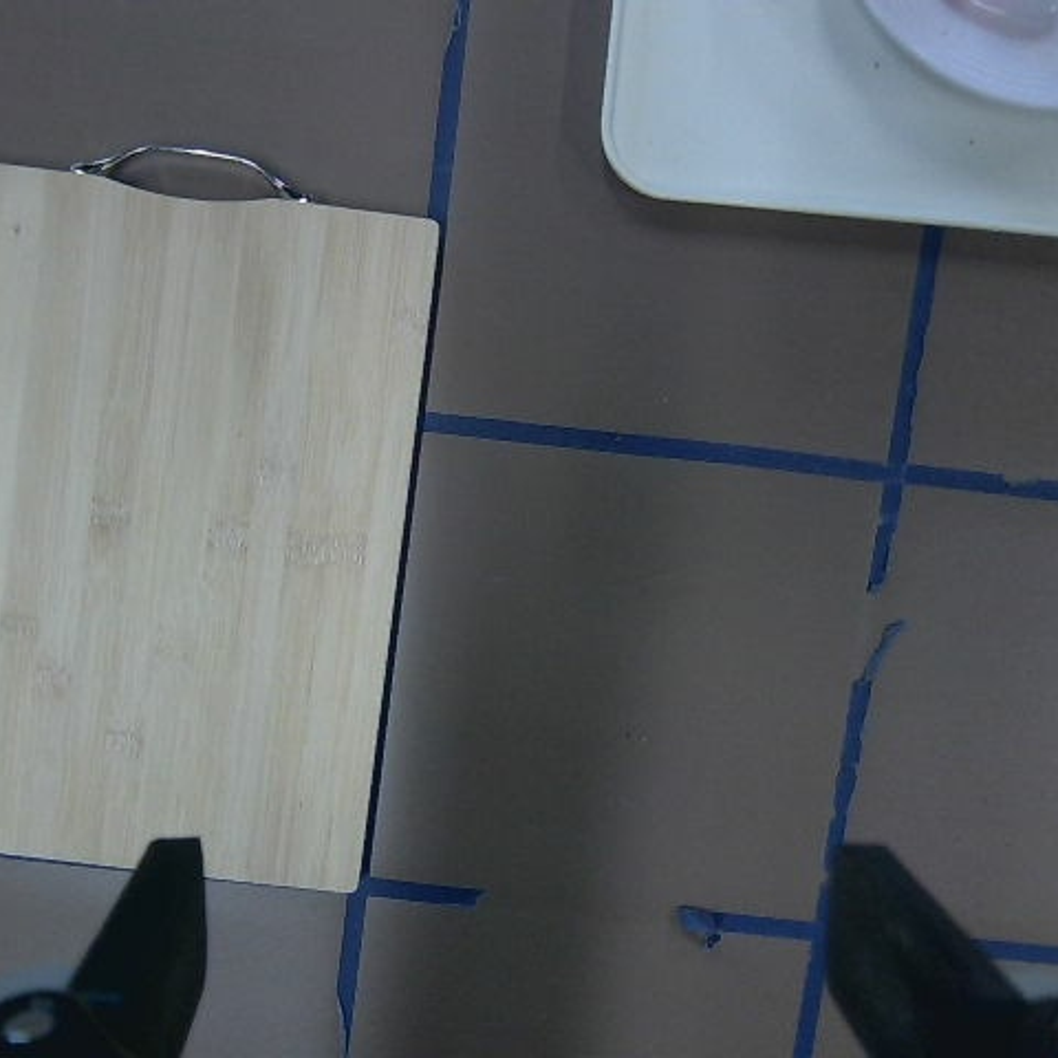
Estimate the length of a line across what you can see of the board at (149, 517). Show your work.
Real size ≈ 33.2 cm
Edge pixels: (110, 865), (186, 202)
Apparent size = √((186 − 110)² + (865 − 202)²) = 667 px
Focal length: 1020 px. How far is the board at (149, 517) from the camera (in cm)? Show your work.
Depth = focal length × real size ÷ apparent size = 1020 × 33.2 ÷ 667 = 50.8 cm
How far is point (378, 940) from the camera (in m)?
0.529
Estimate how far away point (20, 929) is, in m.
0.529
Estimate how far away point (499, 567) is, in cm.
51.2
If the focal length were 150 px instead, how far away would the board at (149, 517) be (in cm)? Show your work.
Depth = focal length × real size ÷ apparent size = 150 × 33.2 ÷ 667 = 7.5 cm
